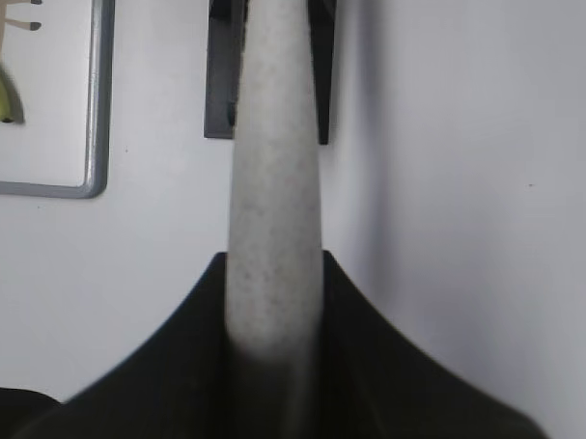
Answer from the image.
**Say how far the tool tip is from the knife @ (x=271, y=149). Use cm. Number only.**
4.8

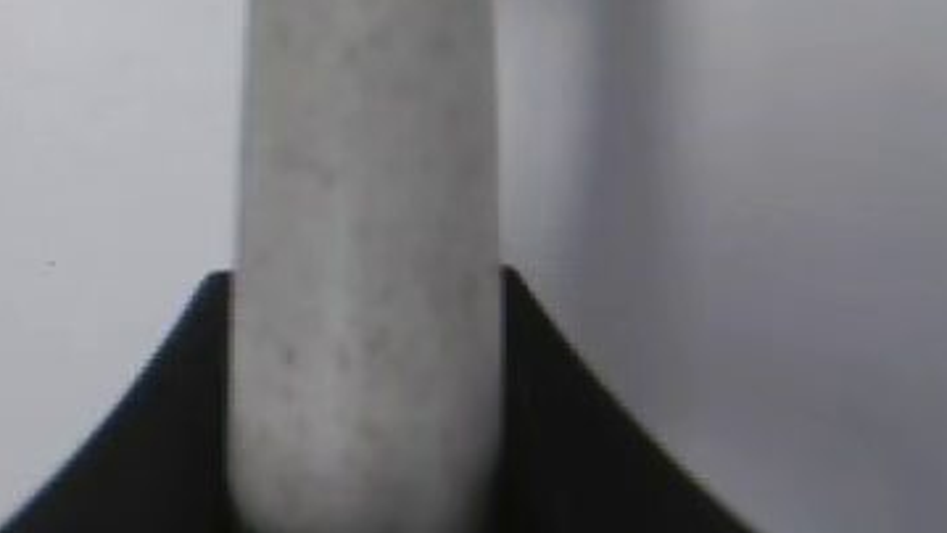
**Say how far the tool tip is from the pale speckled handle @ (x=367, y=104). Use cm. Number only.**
4.5

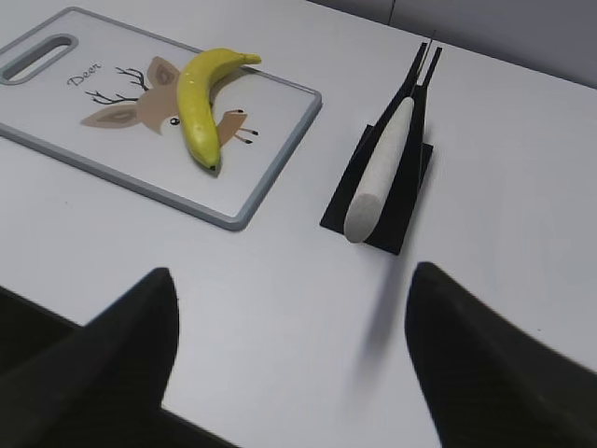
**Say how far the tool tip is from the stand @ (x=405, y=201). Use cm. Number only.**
34.7

